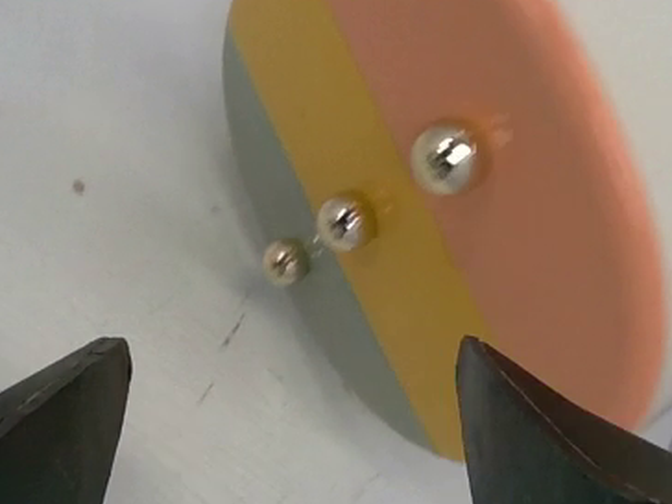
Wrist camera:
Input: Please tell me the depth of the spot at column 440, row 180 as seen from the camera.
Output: 0.221 metres.
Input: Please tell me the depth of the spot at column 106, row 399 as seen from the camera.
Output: 0.136 metres.
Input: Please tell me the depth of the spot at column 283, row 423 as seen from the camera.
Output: 0.388 metres.
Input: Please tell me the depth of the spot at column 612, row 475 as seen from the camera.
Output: 0.081 metres.
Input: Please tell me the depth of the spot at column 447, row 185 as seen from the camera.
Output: 0.223 metres.
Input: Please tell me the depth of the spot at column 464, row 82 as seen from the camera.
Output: 0.219 metres.
